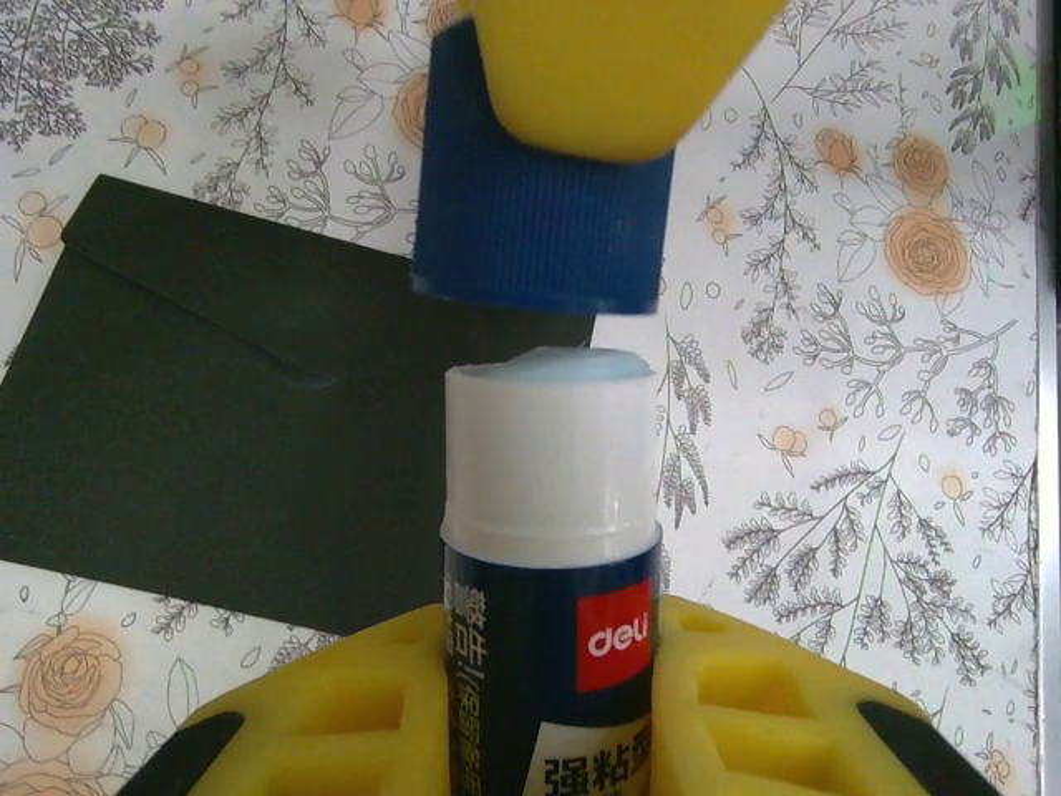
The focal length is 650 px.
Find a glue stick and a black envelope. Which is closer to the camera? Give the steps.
Glue stick: pixel (551, 529), depth ≈ 6.3 cm
Black envelope: pixel (222, 435), depth ≈ 20.2 cm
Compare the depths: 6.3 < 20.2
Closer: glue stick
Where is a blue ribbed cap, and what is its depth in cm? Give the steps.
Location: (528, 228)
Endpoints: (423, 158), (670, 179)
Size in the image = √((670 − 423)² + (179 − 158)²) = 248 px
Real size ≈ 2.3 cm
Distance from the camera = focal length × real size ÷ size in the image = 650 × 2.3 ÷ 248 = 6.0 cm
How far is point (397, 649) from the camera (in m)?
0.077
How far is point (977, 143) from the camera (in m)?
0.282
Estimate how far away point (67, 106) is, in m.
0.220
